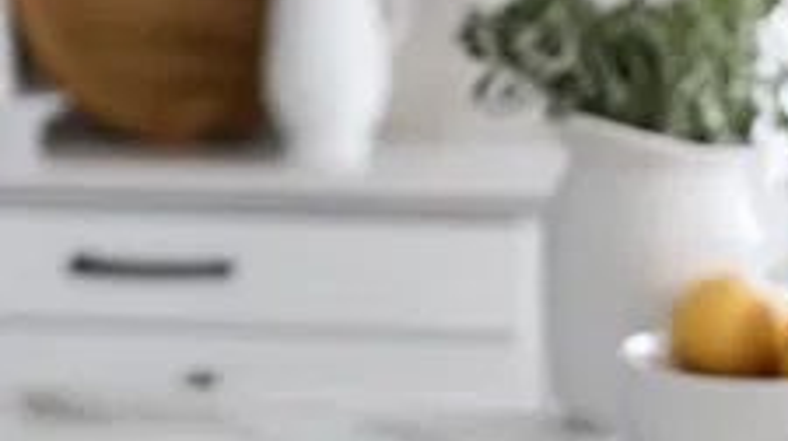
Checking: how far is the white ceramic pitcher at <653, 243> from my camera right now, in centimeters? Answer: Roughly 205.4 centimeters from the viewpoint.
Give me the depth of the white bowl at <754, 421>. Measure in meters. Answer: 1.946 meters or so.
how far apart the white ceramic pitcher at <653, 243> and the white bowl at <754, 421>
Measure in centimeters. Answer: 16.4 centimeters or so.
